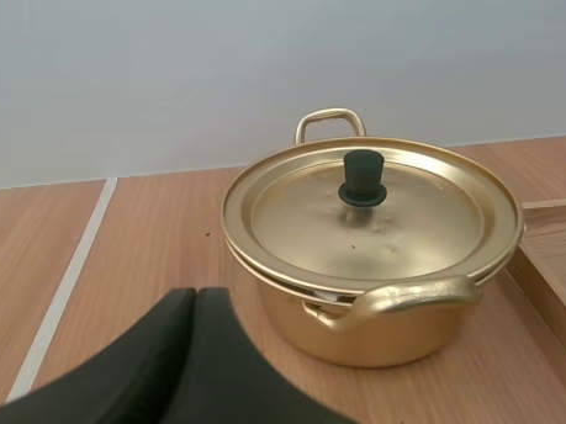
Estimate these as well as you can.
Measured from the camera, is the surface at x=283, y=120 farther than the surface at x=33, y=301? Return a boolean. true
Can you tell how far the surface at x=21, y=297 is from the camera? 33.5 cm
The surface at x=21, y=297 and the surface at x=170, y=245: distance? 11.4 cm
Say which is more distant from the camera: the surface at x=347, y=275 or the surface at x=241, y=52. the surface at x=241, y=52
As seen in the photo, which lies farther from the camera: the surface at x=170, y=245 or the surface at x=195, y=180? the surface at x=195, y=180
